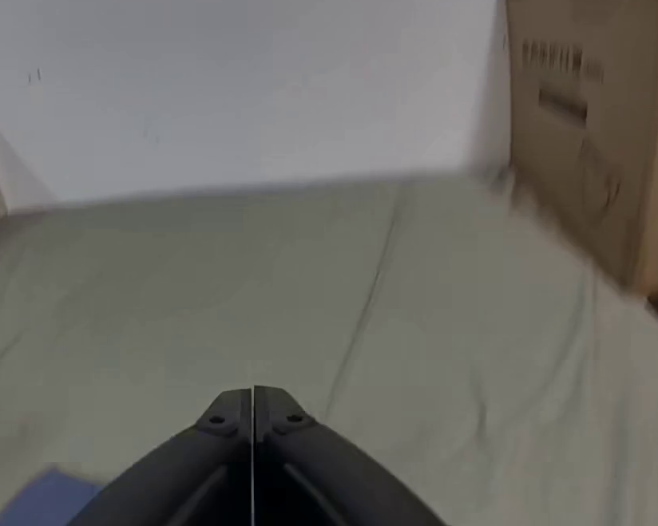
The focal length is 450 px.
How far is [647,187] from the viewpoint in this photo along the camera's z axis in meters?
0.519

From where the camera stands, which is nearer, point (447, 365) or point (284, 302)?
point (447, 365)

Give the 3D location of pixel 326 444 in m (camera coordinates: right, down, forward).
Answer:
(0.000, 0.036, 0.087)

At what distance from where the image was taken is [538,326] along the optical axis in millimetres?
553

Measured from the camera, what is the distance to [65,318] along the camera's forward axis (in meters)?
0.635

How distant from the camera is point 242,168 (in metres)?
1.129

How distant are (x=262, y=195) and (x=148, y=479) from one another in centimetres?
101.0

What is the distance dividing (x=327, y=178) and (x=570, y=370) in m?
0.792

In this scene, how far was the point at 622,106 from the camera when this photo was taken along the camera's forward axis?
0.547 m

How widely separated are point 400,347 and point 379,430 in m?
0.133

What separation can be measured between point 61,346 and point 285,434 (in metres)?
0.613

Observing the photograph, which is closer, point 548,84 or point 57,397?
point 57,397

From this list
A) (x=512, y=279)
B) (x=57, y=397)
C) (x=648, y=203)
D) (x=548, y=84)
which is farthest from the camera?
(x=548, y=84)

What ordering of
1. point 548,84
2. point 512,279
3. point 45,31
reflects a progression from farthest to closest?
point 45,31 → point 548,84 → point 512,279

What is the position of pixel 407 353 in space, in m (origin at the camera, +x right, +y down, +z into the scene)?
(0.096, 0.108, 0.539)

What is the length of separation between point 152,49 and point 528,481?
1135 millimetres

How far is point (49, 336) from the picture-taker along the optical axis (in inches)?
23.16

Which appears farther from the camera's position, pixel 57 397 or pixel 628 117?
pixel 628 117

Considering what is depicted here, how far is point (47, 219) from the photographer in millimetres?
1070

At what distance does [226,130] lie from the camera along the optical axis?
108.2cm

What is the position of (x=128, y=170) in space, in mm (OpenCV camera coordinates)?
(-548, -250, 1136)

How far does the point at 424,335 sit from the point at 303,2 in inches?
31.48

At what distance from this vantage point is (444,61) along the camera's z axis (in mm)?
994
